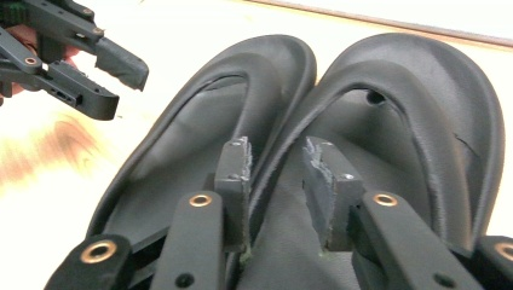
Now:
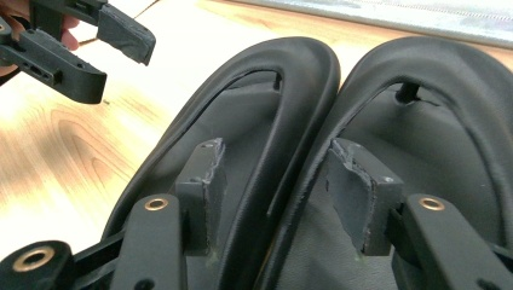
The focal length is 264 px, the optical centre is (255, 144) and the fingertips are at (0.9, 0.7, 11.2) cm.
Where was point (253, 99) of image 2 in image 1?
[230, 100]
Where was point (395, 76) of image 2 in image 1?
[351, 83]
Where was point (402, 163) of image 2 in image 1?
[364, 161]
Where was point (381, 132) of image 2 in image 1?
[349, 131]
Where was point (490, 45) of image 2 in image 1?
[470, 39]
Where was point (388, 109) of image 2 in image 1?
[359, 109]
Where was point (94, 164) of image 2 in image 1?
[86, 164]
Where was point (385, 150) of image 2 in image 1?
[351, 148]
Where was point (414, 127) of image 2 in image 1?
[380, 127]
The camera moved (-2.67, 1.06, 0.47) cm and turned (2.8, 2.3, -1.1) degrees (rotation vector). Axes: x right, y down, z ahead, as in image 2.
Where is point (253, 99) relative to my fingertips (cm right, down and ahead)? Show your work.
Match in image 1: (230, 100)
Lens distortion: small
With the camera's turn undone = (230, 100) rotated by (-2.8, -2.3, 1.1) degrees = (220, 112)
Disparity in x = 220 − 253 = -33 px
Pixels from centre = 220 − 255 = -35 px
Depth = (focal length × move right − pixels from centre × move ahead) ÷ disparity = (264 × (-2.67) − (-35) × 0.47) ÷ (-33) = (-704.88 − (-16.45)) ÷ (-33) = -688.43 ÷ (-33) = 20.9 cm
Right of the camera = (x − centre x) × depth ÷ focal length = (253 − 255) × 20.9 ÷ 264 = -0.2 cm
Down from the camera = (y − centre y) × depth ÷ focal length = (99 − 144) × 20.9 ÷ 264 = -3.6 cm
Offset = (right, down, depth) − fingertips = (-0.2, -3.6, 20.9) − (0.9, 0.7, 11.2) = (-1.1, -4.3, 9.7) cm
If I closed now, would that point be between the fingertips? no
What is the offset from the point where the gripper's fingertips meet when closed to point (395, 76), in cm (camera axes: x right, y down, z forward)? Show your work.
Match in image 1: (351, 83)
Lens distortion: small
With the camera's turn undone = (351, 83) rotated by (-2.8, -2.3, 1.1) degrees = (339, 99)
Disparity in x = 339 − 395 = -56 px
Pixels from centre = 339 − 255 = 84 px
Depth = (focal length × move right − pixels from centre × move ahead) ÷ disparity = (264 × (-2.67) − 84 × 0.47) ÷ (-56) = (-704.88 − 39.48) ÷ (-56) = -744.36 ÷ (-56) = 13.3 cm
Right of the camera = (x − centre x) × depth ÷ focal length = (395 − 255) × 13.3 ÷ 264 = 7.1 cm
Down from the camera = (y − centre y) × depth ÷ focal length = (76 − 144) × 13.3 ÷ 264 = -3.4 cm
Offset = (right, down, depth) − fingertips = (7.1, -3.4, 13.3) − (0.9, 0.7, 11.2) = (6.2, -4.1, 2.1) cm
If I closed now, would that point be between the fingertips? no
